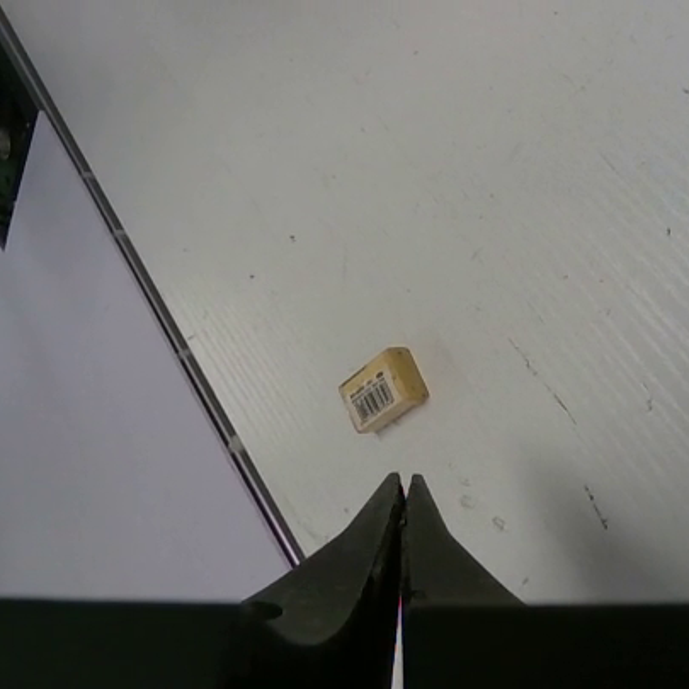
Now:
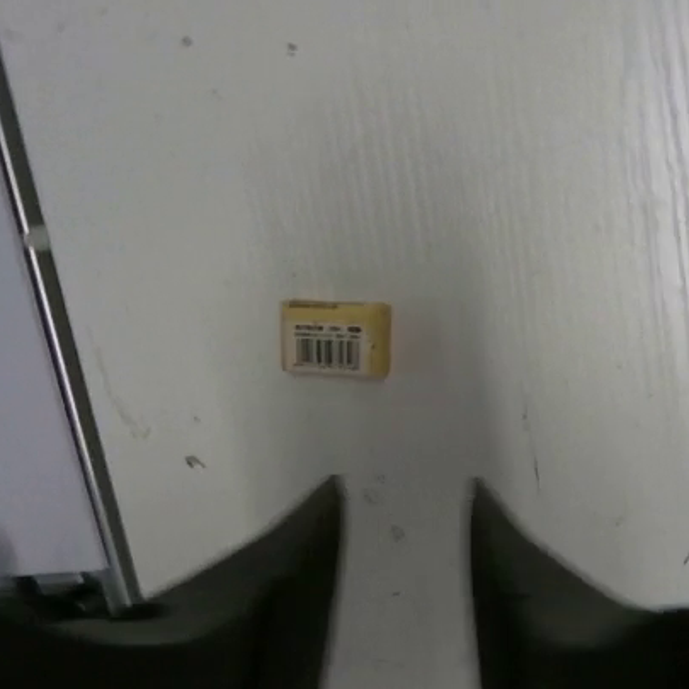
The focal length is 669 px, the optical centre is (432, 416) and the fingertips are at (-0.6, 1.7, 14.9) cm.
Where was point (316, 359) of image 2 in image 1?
[369, 410]
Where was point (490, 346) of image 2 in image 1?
[476, 328]
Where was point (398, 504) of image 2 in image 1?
[489, 498]
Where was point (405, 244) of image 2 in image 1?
[396, 301]
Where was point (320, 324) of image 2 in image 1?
[361, 385]
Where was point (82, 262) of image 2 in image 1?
[257, 442]
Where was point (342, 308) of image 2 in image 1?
[369, 366]
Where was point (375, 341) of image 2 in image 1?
[393, 373]
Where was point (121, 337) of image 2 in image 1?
[290, 477]
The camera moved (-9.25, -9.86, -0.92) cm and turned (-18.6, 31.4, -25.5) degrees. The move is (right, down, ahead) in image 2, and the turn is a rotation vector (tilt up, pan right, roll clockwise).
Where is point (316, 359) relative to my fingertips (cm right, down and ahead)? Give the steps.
Match in image 1: (369, 410)
Lens distortion: small
Without the rotation = (369, 410) rotated by (18.6, -31.4, 25.5) degrees = (-7, 19)
Disparity in y = 19 - 359 = -340 px
Pixels from centre = 19 - 416 = -397 px
Depth = (focal length * move down - pixels from centre * move ahead) / disparity = (669 * (-9.86) - (-397) * (-0.92)) / (-340) = (-6596.34 - 365.24) / (-340) = -6961.58 / (-340) = 20.5 cm
Right of the camera = (x - centre x) * depth / focal length = (316 - 432) * 20.5 / 669 = -3.6 cm
Down from the camera = (y - centre y) * depth / focal length = (359 - 416) * 20.5 / 669 = -1.7 cm
From the fingertips = (right, down, depth) - fingertips = (-3.6, -1.7, 20.5) - (-0.6, 1.7, 14.9) = (-3.0, -3.4, 5.6) cm
Between the fingers? no
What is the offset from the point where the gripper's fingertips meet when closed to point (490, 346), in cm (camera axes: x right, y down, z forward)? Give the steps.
Match in image 1: (476, 328)
Lens distortion: small
Without the rotation = (476, 328) rotated by (18.6, -31.4, 25.5) degrees = (178, 8)
Disparity in y = 8 - 346 = -338 px
Pixels from centre = 8 - 416 = -408 px
Depth = (focal length * move down - pixels from centre * move ahead) / disparity = (669 * (-9.86) - (-408) * (-0.92)) / (-338) = (-6596.34 - 375.36) / (-338) = -6971.7 / (-338) = 20.6 cm
Right of the camera = (x - centre x) * depth / focal length = (490 - 432) * 20.6 / 669 = 1.8 cm
Down from the camera = (y - centre y) * depth / focal length = (346 - 416) * 20.6 / 669 = -2.2 cm
From the fingertips = (right, down, depth) - fingertips = (1.8, -2.2, 20.6) - (-0.6, 1.7, 14.9) = (2.4, -3.9, 5.7) cm
Between the fingers? no
